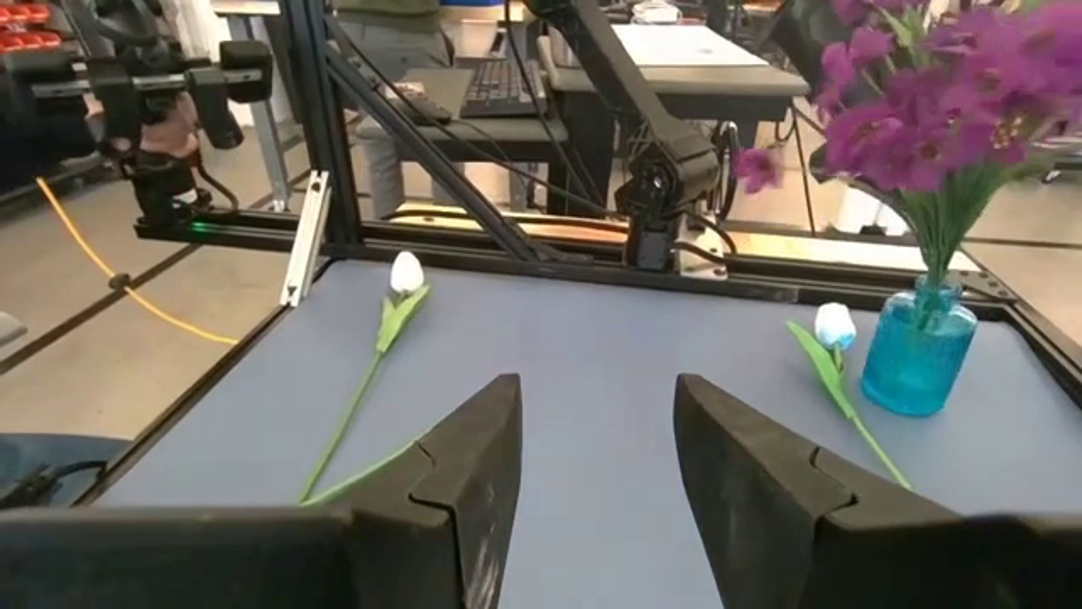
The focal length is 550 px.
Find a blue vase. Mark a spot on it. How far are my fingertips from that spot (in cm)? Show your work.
Where the fingertips would meet: at (603, 399), depth ≈ 10.9 cm
Blue vase: at (925, 330), depth ≈ 42.7 cm
Ahead = object depth - fingertip depth = 42.7 - 10.9 = 31.8 cm
Right of the fingertips ≈ 28.6 cm
Down from the fingertips ≈ 0.1 cm
Total distance = sqrt(ahead^2 + right^2 + down^2) = sqrt(31.8^2 + 28.6^2 + 0.1^2) = 42.8 cm
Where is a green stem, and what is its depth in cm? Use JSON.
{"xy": [377, 357], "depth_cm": 49.1}
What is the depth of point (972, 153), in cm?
30.4
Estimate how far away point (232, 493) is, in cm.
36.8
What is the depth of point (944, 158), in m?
0.318
